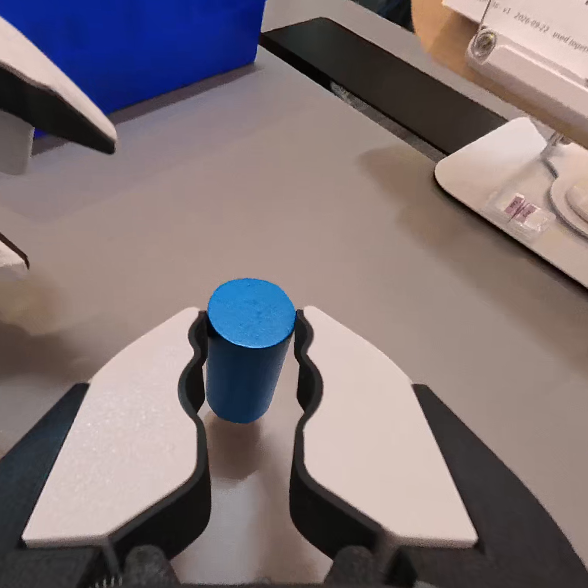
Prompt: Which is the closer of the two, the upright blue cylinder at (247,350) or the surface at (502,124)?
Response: upright blue cylinder at (247,350)

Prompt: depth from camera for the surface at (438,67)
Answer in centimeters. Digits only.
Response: 47.6

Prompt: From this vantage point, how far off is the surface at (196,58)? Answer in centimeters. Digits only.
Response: 36.7

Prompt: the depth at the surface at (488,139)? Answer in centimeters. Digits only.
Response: 39.3

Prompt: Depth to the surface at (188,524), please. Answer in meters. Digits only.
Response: 0.067

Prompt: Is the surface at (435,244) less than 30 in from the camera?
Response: Yes.

